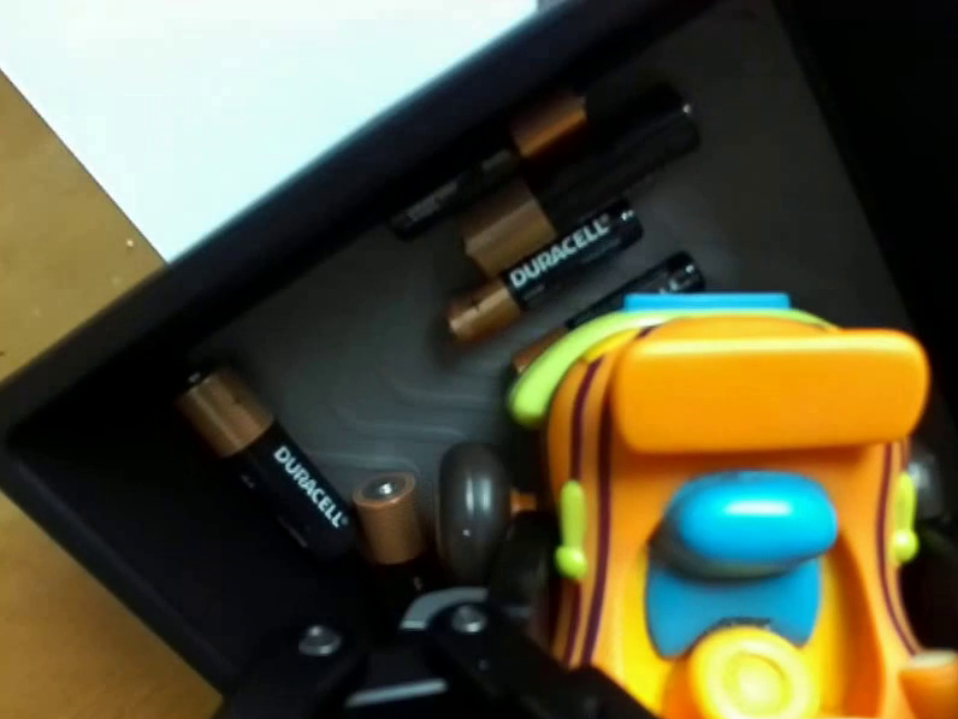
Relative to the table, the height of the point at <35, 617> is 0.0 centimetres.
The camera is 18.4 centimetres above the table.
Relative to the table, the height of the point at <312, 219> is 4.9 centimetres.
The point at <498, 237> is 2.0 centimetres above the table.
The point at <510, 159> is 1.6 centimetres above the table.
